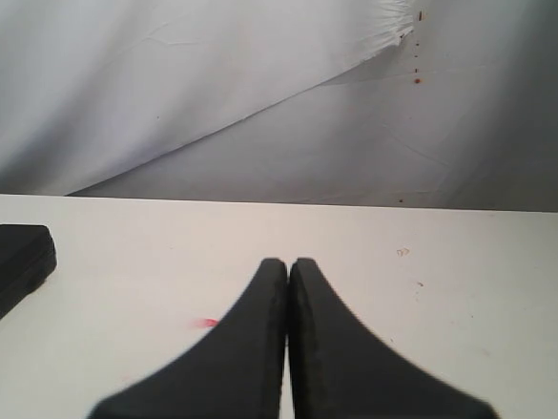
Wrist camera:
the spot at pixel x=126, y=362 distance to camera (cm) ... 43.0
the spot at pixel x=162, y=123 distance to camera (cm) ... 94.4
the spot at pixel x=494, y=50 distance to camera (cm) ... 82.3
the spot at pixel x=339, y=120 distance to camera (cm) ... 91.0
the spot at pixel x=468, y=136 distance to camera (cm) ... 90.0
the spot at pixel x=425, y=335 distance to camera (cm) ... 44.7
